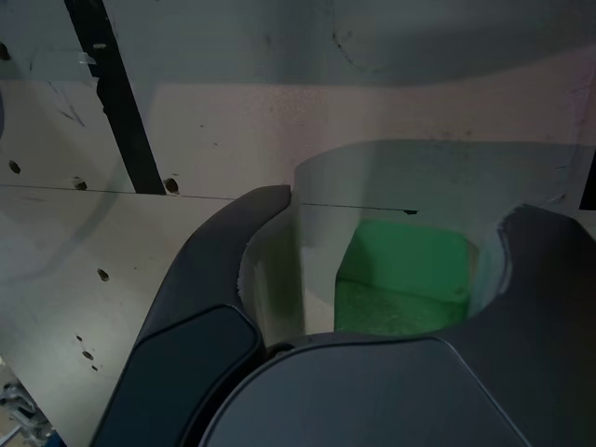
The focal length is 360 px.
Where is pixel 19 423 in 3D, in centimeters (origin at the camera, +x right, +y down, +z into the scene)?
(-196.5, 141.6, 256.6)

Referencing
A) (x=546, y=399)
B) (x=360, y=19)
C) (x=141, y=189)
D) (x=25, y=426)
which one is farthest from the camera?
(x=25, y=426)

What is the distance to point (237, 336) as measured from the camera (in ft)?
0.222

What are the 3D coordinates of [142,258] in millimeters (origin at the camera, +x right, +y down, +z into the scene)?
(-90, 20, 213)

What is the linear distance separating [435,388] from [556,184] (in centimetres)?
9.5

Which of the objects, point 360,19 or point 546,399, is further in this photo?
point 360,19

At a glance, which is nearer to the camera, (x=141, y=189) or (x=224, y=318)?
(x=224, y=318)

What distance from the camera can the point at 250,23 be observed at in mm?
125

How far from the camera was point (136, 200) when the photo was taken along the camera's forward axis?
0.191 metres

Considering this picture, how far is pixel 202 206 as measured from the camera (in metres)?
0.175

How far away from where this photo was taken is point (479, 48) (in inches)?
4.13

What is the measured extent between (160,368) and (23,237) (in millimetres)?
251

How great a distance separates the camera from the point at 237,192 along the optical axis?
0.535 feet

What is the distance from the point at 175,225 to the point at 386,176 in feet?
0.368

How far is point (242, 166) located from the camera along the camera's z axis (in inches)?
6.11

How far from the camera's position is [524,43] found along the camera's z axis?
3.96 inches

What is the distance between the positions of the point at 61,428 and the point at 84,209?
0.385m

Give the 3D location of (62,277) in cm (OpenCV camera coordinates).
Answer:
(-16.8, 3.9, 26.0)

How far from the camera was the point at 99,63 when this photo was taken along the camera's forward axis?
15.7cm

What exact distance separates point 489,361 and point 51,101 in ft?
0.692

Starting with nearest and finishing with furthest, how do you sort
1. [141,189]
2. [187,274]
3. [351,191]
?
[187,274]
[351,191]
[141,189]

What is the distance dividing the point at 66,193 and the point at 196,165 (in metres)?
0.100

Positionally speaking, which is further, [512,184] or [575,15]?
[512,184]
